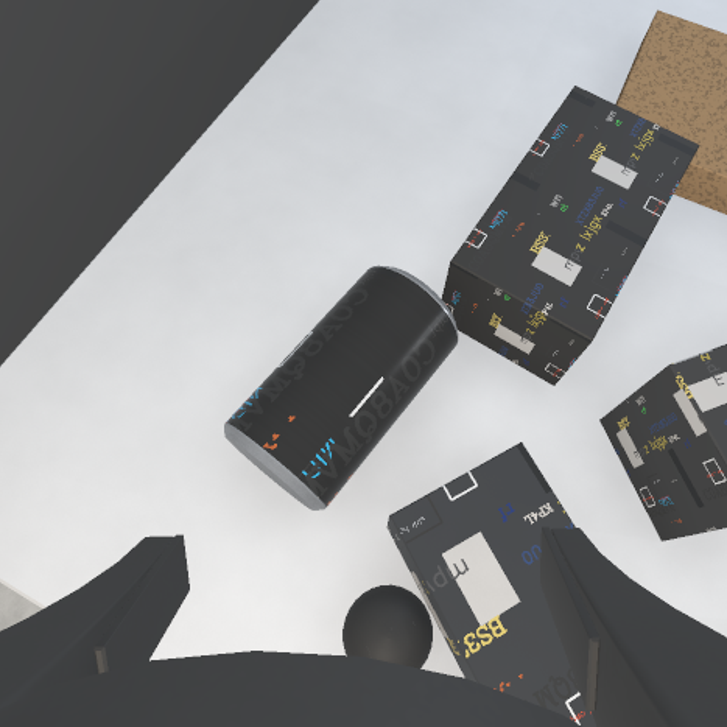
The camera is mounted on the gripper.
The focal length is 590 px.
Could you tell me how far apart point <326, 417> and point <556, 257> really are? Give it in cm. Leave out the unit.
14.7
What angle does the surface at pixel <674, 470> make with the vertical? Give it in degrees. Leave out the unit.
0
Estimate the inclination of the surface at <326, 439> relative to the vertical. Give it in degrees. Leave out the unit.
58
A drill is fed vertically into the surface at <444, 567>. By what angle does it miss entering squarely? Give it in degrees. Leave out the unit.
0
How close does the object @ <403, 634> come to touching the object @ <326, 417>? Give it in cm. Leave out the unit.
4.4
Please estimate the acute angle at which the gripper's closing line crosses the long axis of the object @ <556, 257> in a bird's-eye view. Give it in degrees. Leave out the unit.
57
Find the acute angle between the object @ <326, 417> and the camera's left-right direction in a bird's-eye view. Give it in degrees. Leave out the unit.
51
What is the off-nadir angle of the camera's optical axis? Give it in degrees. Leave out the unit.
22
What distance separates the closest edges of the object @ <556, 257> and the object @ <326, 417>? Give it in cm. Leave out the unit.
1.6
